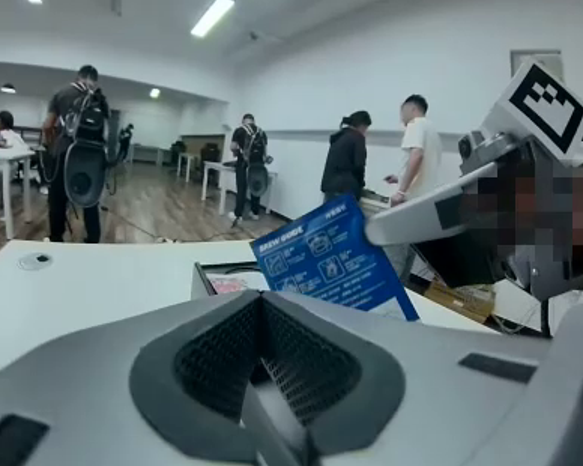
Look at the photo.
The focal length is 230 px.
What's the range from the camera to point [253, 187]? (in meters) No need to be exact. I'd estimate 3.12 meters.
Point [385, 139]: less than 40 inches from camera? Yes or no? no
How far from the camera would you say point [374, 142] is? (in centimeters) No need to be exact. I'd say 245 centimeters.
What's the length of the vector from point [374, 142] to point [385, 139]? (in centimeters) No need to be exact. It comes to 13 centimeters.
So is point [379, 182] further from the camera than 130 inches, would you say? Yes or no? no
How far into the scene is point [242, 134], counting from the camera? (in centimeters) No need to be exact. It's about 285 centimeters away.
